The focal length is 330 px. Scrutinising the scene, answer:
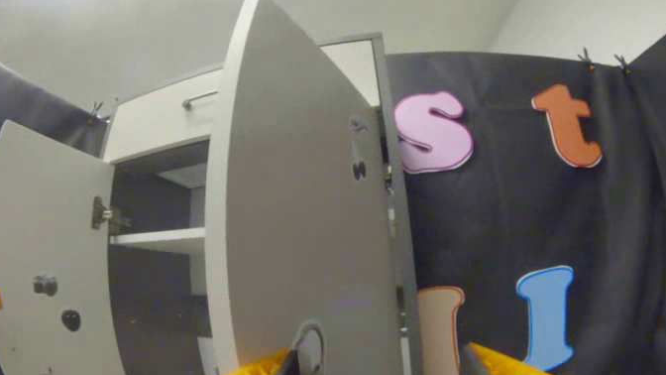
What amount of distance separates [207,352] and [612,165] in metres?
1.12

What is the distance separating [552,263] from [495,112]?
43.4 centimetres

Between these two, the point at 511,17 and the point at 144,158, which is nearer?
the point at 144,158

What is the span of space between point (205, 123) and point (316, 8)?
1521 mm

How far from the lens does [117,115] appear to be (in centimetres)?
52.6

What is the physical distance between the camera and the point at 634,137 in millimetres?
549

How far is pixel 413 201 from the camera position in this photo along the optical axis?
68.9 centimetres

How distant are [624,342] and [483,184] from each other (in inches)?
23.55

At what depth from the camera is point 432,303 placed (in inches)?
24.48

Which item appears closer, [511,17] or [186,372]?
[186,372]

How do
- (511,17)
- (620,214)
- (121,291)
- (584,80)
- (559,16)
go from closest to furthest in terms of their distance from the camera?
1. (121,291)
2. (620,214)
3. (584,80)
4. (559,16)
5. (511,17)

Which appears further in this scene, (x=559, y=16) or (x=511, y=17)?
(x=511, y=17)

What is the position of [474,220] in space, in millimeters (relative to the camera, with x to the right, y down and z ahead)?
(307, 78, 641)

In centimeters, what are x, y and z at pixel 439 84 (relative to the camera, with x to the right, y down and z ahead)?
(27.0, -31.3, 76.7)

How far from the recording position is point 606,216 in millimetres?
545

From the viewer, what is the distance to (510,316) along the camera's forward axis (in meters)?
0.56

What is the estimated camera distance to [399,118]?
2.464 feet

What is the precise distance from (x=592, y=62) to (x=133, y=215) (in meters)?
1.27

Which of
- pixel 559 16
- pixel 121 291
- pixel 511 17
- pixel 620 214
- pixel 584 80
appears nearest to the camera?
pixel 121 291

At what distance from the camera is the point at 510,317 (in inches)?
22.24

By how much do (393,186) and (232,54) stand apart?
248 millimetres

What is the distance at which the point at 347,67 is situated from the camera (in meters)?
0.44

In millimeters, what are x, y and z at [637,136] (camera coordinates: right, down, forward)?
(789, -189, 546)
